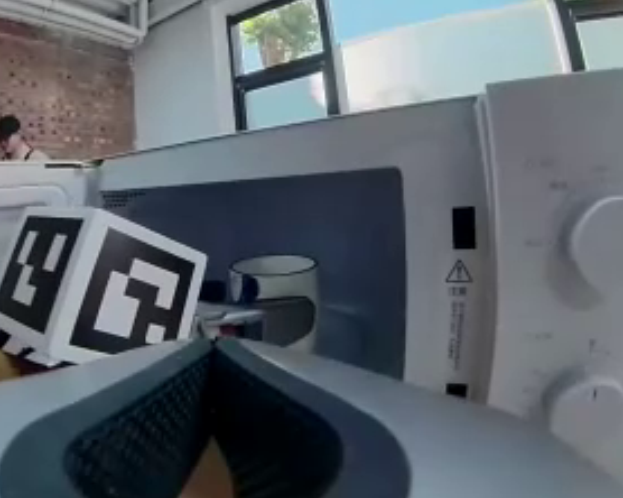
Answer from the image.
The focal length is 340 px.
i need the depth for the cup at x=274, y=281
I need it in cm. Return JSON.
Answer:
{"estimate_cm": 26.7}
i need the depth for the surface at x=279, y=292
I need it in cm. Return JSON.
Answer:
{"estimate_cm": 26.9}
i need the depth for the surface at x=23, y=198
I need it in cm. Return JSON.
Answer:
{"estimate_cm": 22.5}
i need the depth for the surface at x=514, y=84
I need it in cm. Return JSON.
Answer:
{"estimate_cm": 13.8}
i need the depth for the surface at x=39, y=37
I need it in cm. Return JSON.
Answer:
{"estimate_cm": 196.4}
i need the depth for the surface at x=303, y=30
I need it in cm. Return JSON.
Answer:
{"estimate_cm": 254.0}
